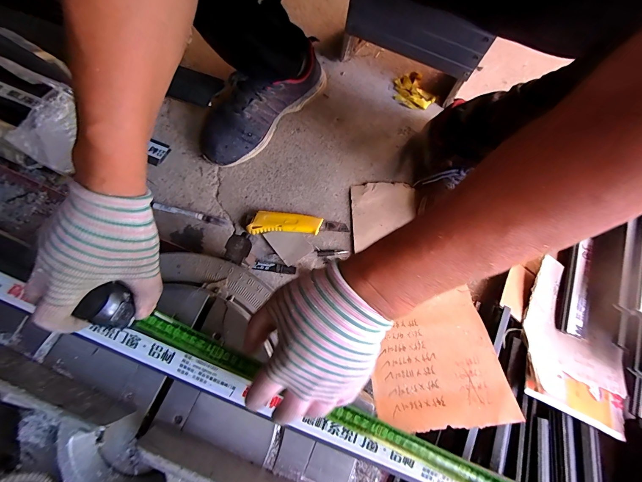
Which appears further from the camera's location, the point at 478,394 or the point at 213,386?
the point at 478,394

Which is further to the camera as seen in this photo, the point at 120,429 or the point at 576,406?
the point at 576,406

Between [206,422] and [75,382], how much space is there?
5.96 inches

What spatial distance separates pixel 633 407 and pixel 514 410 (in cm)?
23.3

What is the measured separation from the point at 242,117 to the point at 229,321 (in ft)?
1.135

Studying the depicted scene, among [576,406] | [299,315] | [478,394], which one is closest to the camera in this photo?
[299,315]

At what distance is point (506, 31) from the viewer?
1.266 ft

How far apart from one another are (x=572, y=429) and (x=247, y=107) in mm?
711

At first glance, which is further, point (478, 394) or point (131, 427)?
point (478, 394)

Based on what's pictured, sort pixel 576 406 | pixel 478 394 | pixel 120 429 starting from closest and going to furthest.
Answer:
pixel 120 429 < pixel 478 394 < pixel 576 406

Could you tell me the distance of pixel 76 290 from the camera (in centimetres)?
26.1

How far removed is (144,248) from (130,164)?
76 millimetres

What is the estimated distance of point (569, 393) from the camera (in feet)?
1.485

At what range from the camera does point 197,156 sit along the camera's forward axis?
56.5 cm

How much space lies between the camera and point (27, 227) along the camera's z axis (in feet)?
1.530

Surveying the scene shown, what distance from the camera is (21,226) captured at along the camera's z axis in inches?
18.34

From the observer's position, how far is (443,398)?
40.2 cm

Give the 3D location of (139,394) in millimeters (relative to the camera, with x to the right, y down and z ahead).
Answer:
(-209, 178, 351)

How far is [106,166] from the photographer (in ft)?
0.813

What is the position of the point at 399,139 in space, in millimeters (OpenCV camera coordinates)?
(156, -202, 605)

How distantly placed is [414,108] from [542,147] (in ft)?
1.537

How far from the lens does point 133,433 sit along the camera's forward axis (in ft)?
1.120

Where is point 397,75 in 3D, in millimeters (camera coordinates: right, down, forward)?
(163, -352, 647)
